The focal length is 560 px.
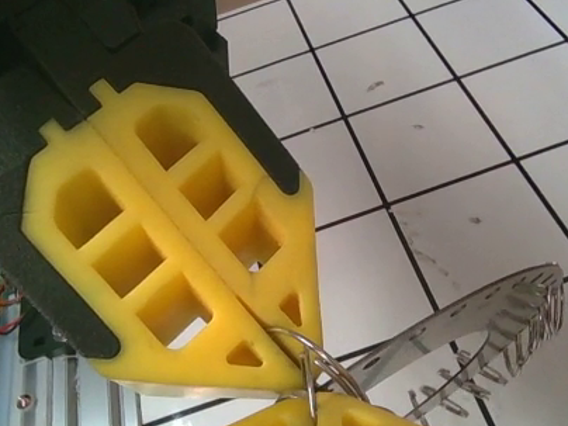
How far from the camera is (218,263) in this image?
100 millimetres

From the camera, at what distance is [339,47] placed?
52.2 cm

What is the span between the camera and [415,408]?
30.8 cm

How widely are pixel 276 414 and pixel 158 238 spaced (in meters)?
0.036

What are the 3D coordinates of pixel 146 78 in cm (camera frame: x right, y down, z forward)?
(-2.5, -2.5, 10.2)

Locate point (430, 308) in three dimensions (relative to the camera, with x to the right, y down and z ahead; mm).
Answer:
(93, 61, 349)

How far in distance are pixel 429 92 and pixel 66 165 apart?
16.11 inches

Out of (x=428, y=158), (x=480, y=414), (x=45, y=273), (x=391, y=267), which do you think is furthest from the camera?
(x=428, y=158)

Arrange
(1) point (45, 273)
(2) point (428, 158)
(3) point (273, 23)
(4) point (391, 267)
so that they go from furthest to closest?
1. (3) point (273, 23)
2. (2) point (428, 158)
3. (4) point (391, 267)
4. (1) point (45, 273)

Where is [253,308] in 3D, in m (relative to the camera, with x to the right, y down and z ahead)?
(-0.005, 0.017, 0.100)

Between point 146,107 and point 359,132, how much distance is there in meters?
0.364

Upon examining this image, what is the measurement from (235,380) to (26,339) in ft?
1.145

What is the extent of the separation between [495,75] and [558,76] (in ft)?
0.160

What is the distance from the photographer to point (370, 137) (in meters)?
0.446

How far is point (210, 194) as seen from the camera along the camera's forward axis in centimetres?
10.9

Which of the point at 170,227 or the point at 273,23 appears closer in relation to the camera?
the point at 170,227

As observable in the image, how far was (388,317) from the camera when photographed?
13.85 inches

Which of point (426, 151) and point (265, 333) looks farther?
point (426, 151)

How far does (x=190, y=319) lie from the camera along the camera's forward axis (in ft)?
0.374

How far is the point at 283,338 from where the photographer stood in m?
0.101

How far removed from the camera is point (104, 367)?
0.092 meters

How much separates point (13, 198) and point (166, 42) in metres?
0.039
